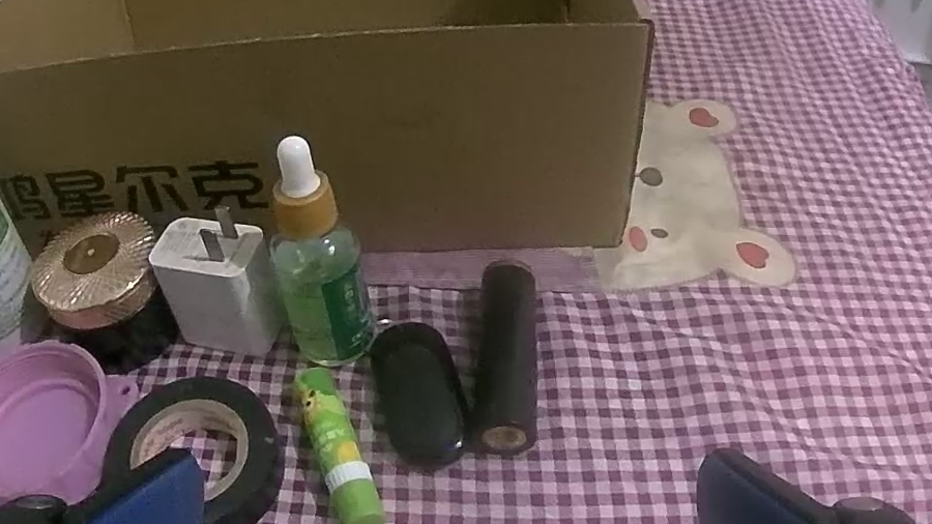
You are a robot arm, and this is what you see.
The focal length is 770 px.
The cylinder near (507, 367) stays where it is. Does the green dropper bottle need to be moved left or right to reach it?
right

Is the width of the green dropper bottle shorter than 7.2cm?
yes

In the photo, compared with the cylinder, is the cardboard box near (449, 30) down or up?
up

